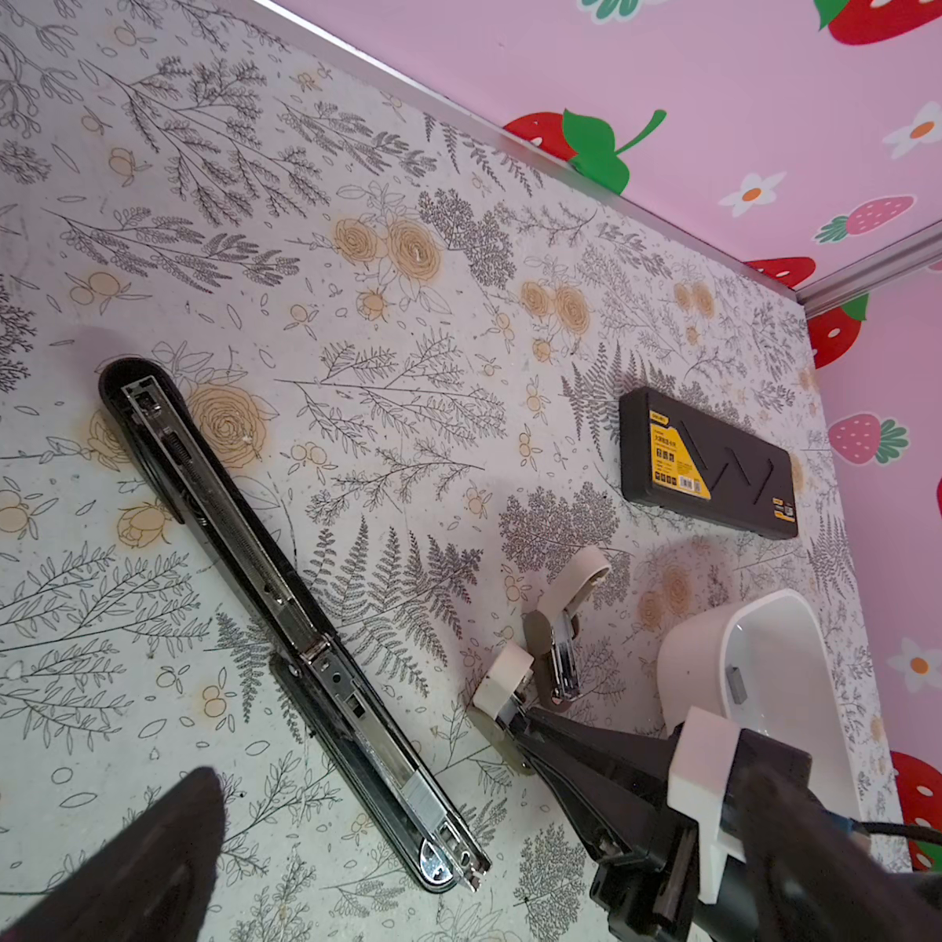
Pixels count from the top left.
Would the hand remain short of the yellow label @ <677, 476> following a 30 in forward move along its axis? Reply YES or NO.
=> NO
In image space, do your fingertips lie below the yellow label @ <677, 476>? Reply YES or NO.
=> YES.
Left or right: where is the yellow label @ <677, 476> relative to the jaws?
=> It's right for the yellow label @ <677, 476>.
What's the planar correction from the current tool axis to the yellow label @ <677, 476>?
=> The gripper should go 6.5 in right and 3.8 in down.
